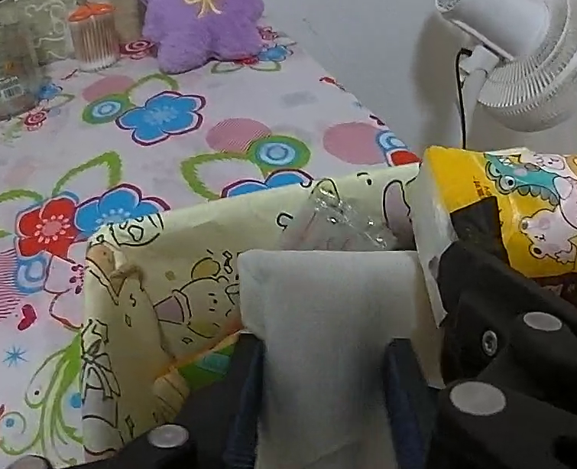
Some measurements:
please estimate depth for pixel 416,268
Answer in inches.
about 5.0 inches
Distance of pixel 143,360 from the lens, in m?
about 0.161 metres
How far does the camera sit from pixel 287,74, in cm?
about 46.3 centimetres
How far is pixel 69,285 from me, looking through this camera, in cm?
about 26.8 centimetres
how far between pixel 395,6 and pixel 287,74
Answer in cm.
about 33.9 centimetres
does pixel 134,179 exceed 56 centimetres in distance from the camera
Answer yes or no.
no
